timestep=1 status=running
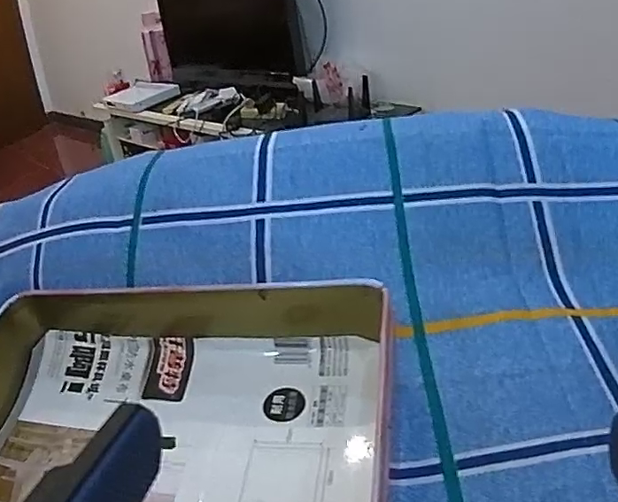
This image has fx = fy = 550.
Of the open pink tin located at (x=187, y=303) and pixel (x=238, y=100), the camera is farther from pixel (x=238, y=100).
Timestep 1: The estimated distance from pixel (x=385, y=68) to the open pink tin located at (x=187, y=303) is 1.50 m.
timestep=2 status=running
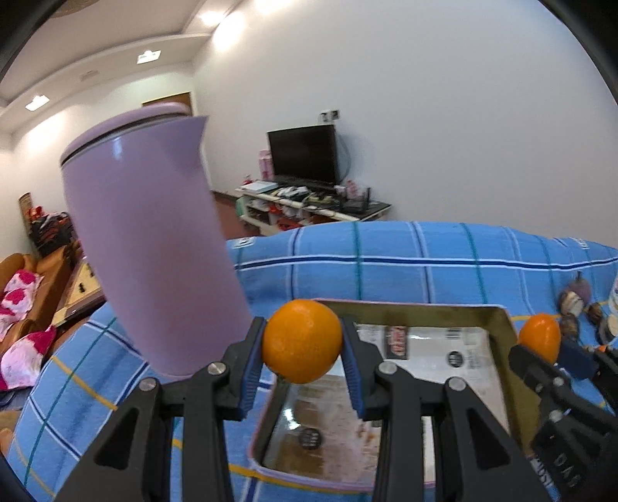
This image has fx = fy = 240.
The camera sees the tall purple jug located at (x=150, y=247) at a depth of 0.13 m.
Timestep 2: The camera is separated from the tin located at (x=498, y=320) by 0.17 m.
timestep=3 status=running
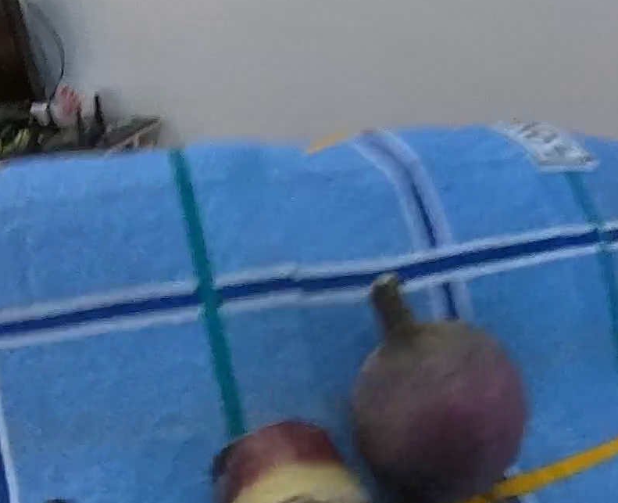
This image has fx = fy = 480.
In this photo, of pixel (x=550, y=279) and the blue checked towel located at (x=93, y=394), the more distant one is pixel (x=550, y=279).
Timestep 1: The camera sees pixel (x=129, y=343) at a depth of 0.27 m.
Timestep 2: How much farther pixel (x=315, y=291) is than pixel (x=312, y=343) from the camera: 0.17 m.
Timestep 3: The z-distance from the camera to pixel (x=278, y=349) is 0.11 m.
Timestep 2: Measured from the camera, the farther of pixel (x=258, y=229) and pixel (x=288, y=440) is pixel (x=258, y=229).
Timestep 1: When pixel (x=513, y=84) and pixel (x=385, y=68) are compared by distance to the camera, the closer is pixel (x=513, y=84).
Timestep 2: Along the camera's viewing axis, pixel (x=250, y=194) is 2.10 m out.
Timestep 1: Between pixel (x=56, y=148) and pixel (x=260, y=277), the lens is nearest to pixel (x=260, y=277).
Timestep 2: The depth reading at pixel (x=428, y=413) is 0.06 m.
